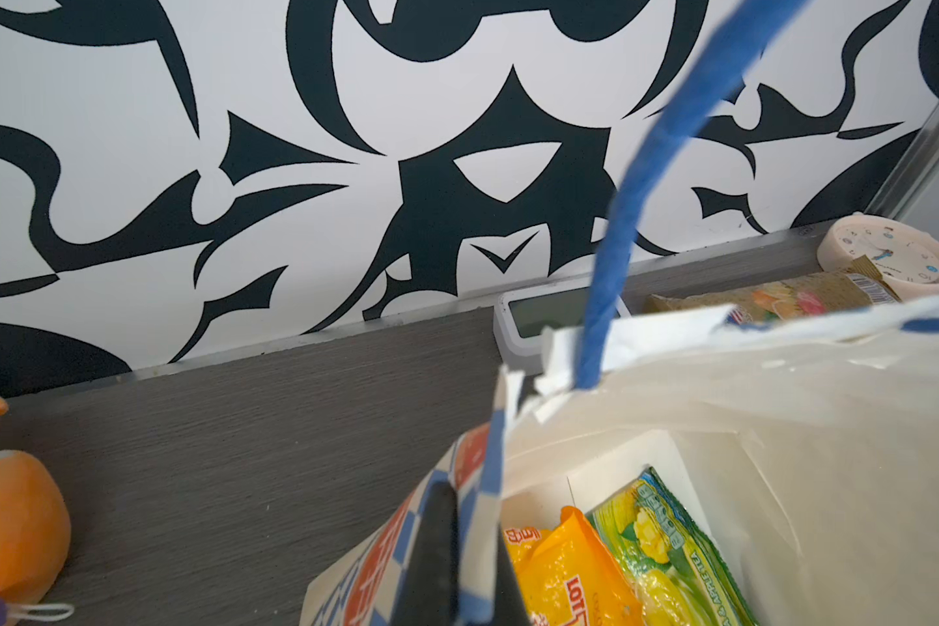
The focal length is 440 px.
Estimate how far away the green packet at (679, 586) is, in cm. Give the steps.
True span ≈ 5.4 cm
Opposite edges: (644, 606), (723, 562)
Apparent span = √((723 − 644)² + (606 − 562)²) = 90 px
Distance from the camera = focal length × true span / apparent span = 440 × 5.4 / 90 = 26.4 cm
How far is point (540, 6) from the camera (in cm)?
38.7
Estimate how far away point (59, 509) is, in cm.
32.7
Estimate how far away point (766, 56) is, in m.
0.485
